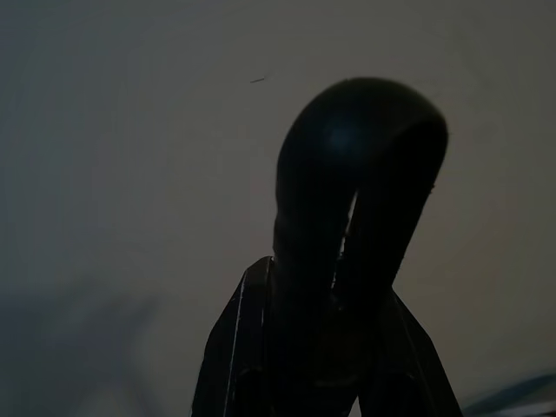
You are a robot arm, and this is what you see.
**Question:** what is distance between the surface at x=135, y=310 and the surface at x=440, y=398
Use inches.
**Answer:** 10.8 in.

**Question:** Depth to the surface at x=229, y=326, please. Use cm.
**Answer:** 7.1 cm.

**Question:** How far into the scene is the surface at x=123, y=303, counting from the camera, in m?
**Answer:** 0.281 m.

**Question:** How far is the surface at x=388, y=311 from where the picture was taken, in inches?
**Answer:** 2.9 in.

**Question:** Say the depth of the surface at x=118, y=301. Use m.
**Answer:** 0.278 m.

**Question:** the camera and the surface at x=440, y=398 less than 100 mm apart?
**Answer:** Yes.

